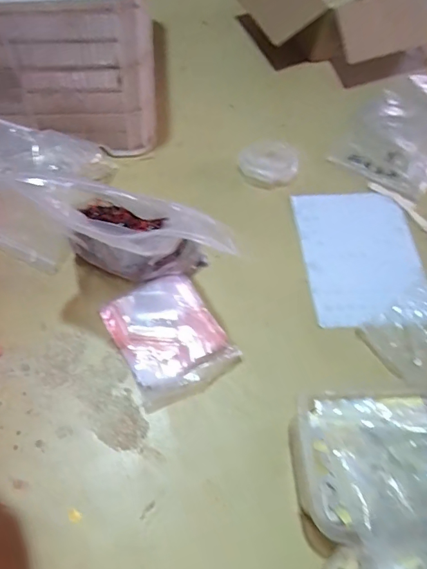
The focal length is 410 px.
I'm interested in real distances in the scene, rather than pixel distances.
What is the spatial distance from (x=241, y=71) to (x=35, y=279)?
675 mm

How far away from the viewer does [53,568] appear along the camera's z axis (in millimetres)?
505

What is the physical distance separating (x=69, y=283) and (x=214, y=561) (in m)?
0.47

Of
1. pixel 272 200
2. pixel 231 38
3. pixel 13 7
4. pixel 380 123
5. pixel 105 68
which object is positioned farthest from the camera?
pixel 231 38

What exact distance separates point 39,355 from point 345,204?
0.62m

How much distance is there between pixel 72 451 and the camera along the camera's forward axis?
0.58m

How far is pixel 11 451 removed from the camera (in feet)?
1.85

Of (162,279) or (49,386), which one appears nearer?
(49,386)

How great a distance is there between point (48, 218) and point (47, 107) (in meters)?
0.20

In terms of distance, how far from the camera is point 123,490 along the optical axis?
0.56 metres

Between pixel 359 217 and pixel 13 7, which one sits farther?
pixel 359 217

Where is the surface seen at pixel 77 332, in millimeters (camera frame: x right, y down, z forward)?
(-227, 81, 658)

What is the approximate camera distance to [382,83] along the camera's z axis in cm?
99.2

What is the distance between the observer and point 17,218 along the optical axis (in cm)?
70.9

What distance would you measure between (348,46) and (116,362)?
33.01 inches

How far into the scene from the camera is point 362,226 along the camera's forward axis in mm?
814

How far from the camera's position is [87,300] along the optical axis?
2.257 feet

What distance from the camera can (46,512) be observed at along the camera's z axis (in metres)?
0.53

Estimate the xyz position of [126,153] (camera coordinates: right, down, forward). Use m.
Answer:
(-0.183, -0.268, 0.840)

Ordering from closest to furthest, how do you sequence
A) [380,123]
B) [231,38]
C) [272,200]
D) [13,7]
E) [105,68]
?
[13,7] < [105,68] < [272,200] < [380,123] < [231,38]

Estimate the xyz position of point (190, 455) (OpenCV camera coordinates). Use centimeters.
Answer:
(-3.6, 24.9, 59.5)

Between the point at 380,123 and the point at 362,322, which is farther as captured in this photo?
the point at 380,123

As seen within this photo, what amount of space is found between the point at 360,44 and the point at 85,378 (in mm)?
903
